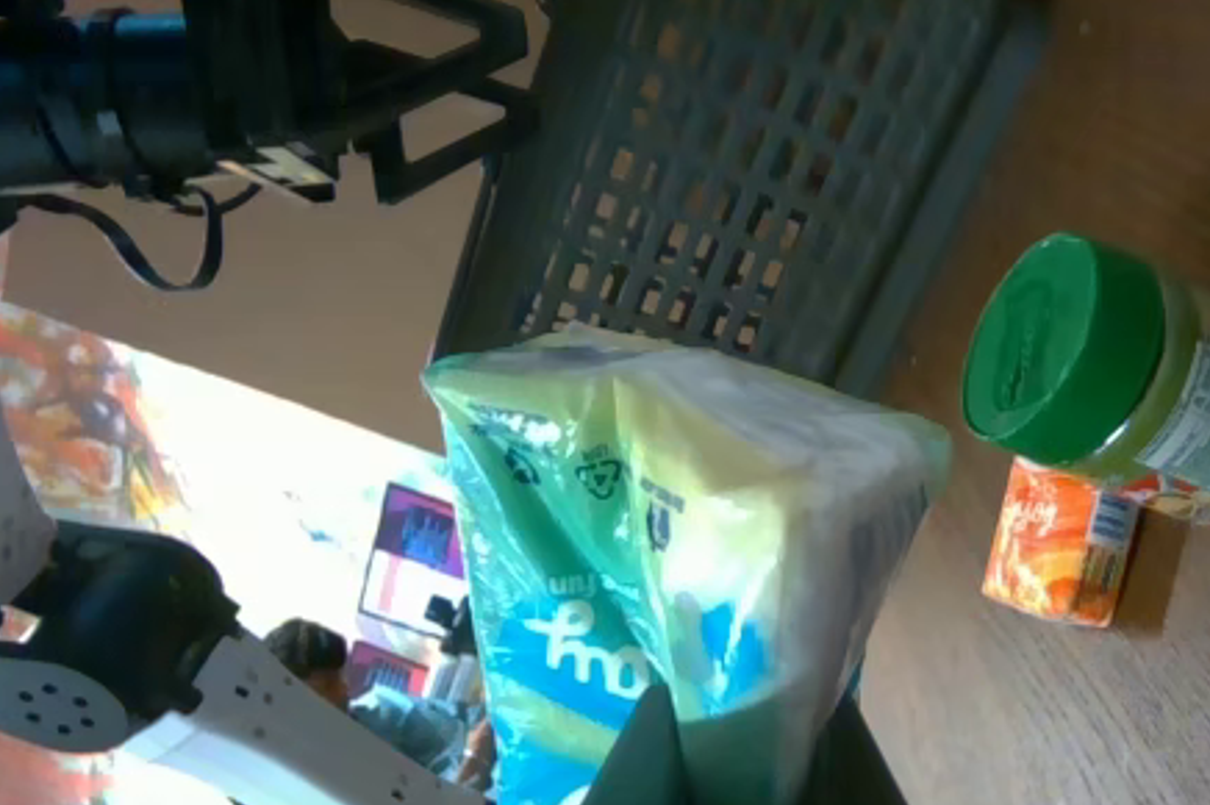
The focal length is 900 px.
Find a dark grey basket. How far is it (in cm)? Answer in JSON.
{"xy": [786, 65], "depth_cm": 52.6}
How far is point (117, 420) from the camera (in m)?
2.54
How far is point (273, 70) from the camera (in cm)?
27.0
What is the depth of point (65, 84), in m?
0.29
